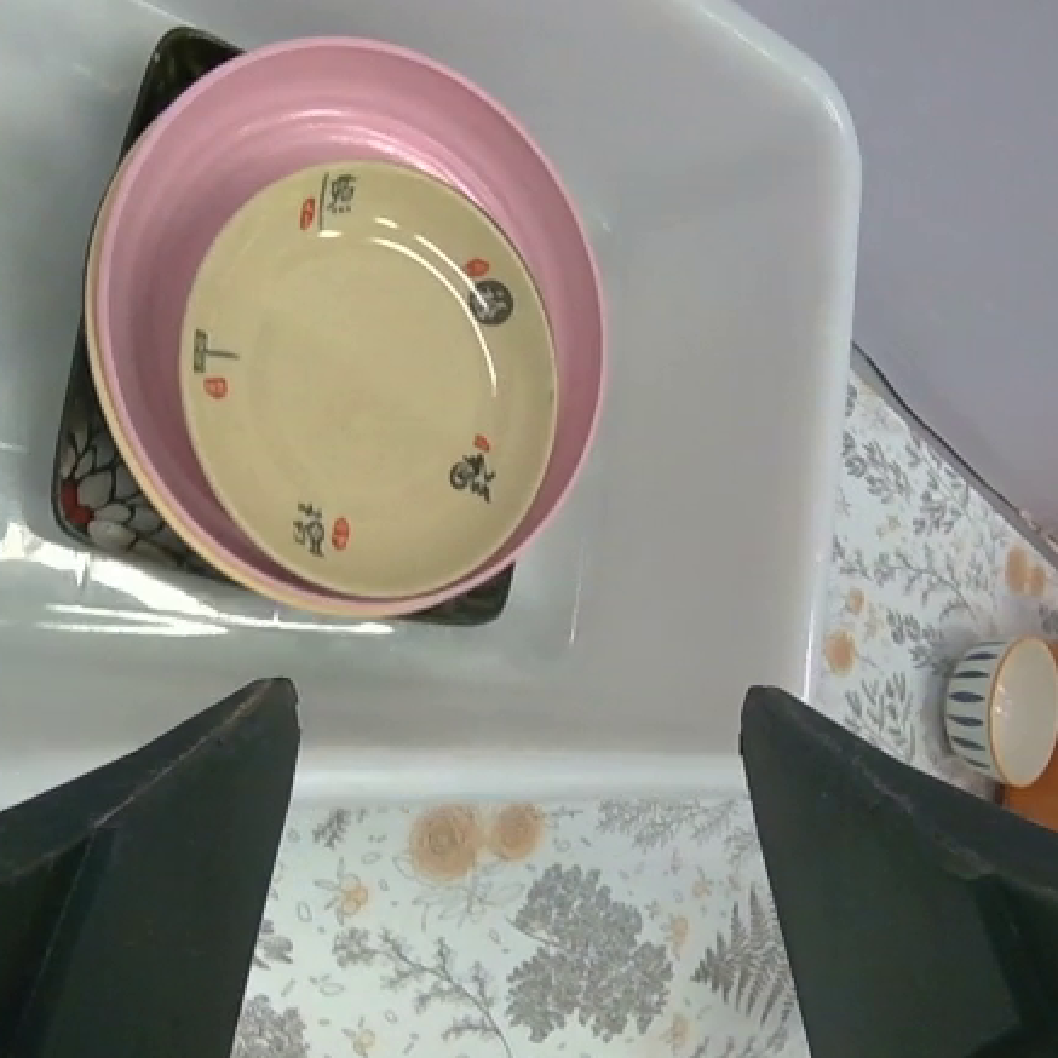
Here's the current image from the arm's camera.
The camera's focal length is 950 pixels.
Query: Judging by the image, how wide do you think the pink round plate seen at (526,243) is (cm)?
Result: Roughly 19.5 centimetres.
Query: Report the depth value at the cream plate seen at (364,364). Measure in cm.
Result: Roughly 34.9 centimetres.
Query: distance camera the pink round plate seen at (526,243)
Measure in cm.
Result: Roughly 37.9 centimetres.
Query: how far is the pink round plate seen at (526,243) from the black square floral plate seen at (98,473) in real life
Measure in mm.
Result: Roughly 185 millimetres.
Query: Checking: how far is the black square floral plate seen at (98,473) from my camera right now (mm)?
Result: Roughly 326 millimetres.
